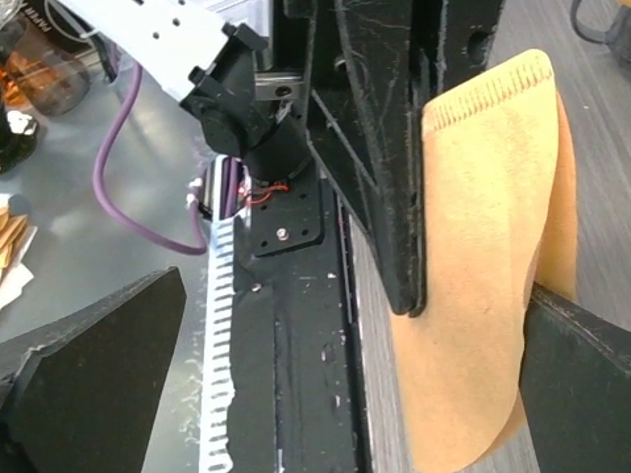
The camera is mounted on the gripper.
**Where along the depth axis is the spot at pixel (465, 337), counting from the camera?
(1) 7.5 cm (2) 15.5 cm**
(2) 15.5 cm

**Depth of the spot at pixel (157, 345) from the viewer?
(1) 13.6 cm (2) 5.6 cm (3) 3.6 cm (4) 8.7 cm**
(1) 13.6 cm

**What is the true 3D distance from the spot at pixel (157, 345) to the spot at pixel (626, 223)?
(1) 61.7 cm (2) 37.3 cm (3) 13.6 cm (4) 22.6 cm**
(2) 37.3 cm

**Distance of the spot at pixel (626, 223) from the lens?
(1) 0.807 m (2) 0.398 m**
(2) 0.398 m

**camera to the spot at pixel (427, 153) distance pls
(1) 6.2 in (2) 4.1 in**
(1) 6.2 in

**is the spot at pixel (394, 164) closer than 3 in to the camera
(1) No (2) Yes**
(1) No

